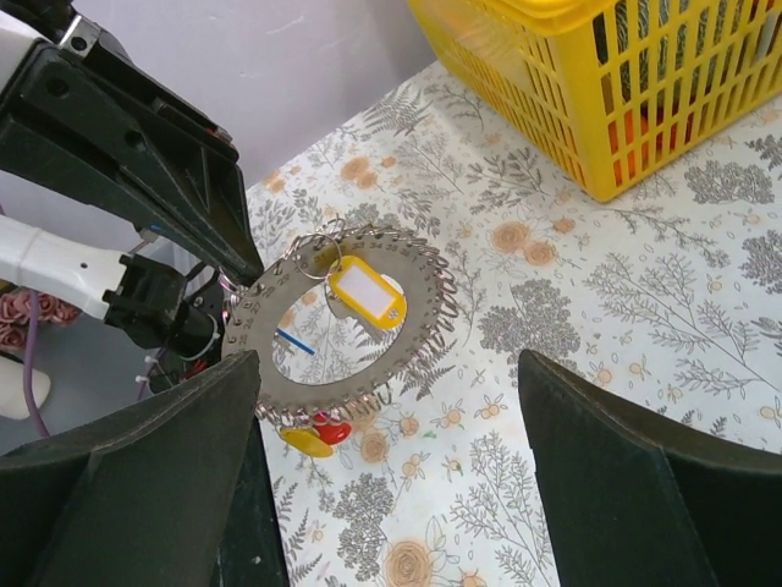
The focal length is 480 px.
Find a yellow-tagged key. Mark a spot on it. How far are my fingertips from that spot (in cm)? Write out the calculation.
Where the fingertips would meet: at (386, 360), depth ≈ 14.9 cm
Yellow-tagged key: at (357, 284), depth ≈ 22.7 cm
Forward = object depth - fingertip depth = 22.7 - 14.9 = 7.8 cm
Right of the fingertips ≈ -1.5 cm
Down from the fingertips ≈ -2.6 cm
Distance = √(forward² + right² + down²) = √(7.8² + (-1.5)² + (-2.6)²) = 8.4 cm
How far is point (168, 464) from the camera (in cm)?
8.9
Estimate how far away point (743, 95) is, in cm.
42.7
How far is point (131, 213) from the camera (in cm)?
22.3
